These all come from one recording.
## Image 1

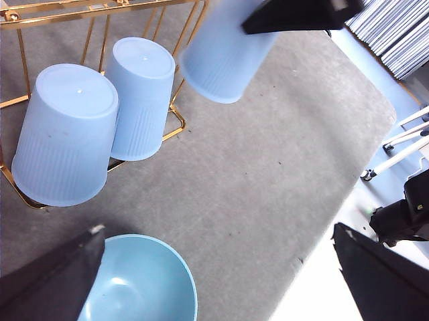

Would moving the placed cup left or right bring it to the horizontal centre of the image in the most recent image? Right.
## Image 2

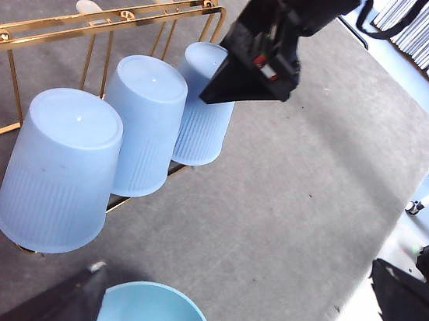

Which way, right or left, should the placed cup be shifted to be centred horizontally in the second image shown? Right.
